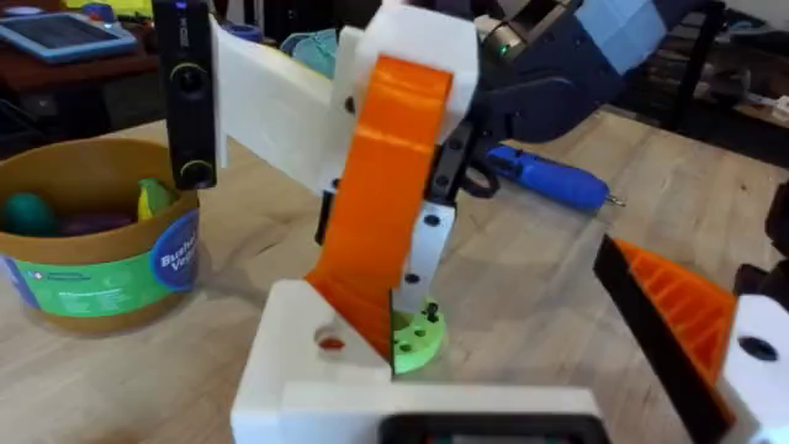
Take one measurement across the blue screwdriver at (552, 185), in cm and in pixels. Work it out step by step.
Real span: about 4.2 cm
Edges: (548, 198), (561, 164)
Span in pixels = sqrt((561 - 548)^2 + (198 - 164)^2) = 36 px
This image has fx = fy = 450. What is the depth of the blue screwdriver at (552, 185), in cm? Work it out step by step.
Depth = focal length * real span / span in pixels = 450 * 4.2 / 36 = 52.5 cm
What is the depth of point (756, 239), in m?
0.538
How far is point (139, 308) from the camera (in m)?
0.316
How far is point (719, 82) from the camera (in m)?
1.449
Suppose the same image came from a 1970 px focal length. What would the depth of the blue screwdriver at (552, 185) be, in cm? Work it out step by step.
Depth = focal length * real span / span in pixels = 1970 * 4.2 / 36 = 229.8 cm
